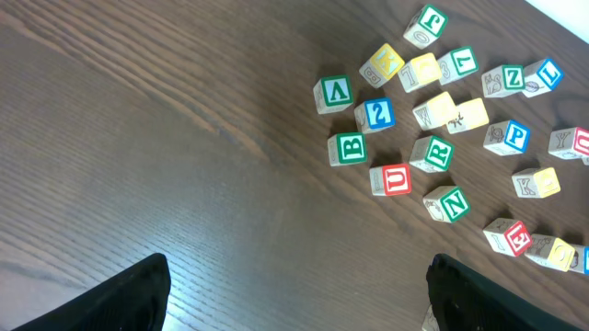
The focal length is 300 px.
Question: What about the wooden block @ 508,235, within 14 cm of the jaw tips?
Options: Yes | No
Answer: No

Question: What is the lateral distance, with direction, from the gripper tips to the cube @ 543,73?
Options: right 29 cm | left 29 cm
Answer: right 29 cm

Question: Given the wrist camera frame, should the end effector be moved up or down to point directly at the cube @ 543,73?
Options: up | down
Answer: up

Question: How far should the end effector advance along its axis to be level with the cube @ 543,73?
Options: 29 cm | 61 cm
Answer: 29 cm

